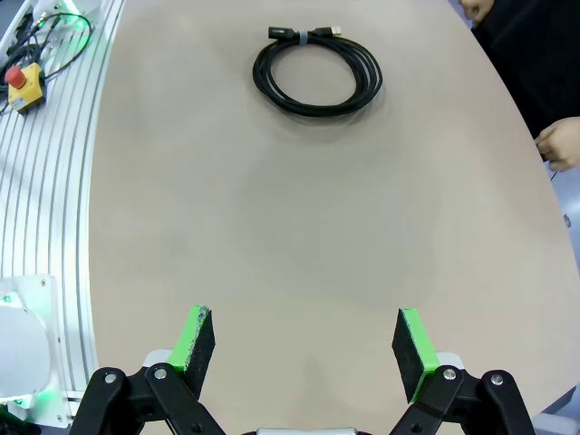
range the spot at (13,217) to the coil at (317,72) (metres) = 0.570
spatial distance the spot at (379,148) to the spot at (296,404) (metres) = 0.282
line length the spot at (294,212) to the spot at (359,124) (metres) = 0.135
lens-to-spot at (379,148) distance (metres) = 0.357
closer one (the coil at (317,72), the spot at (159,239)) = spot at (159,239)
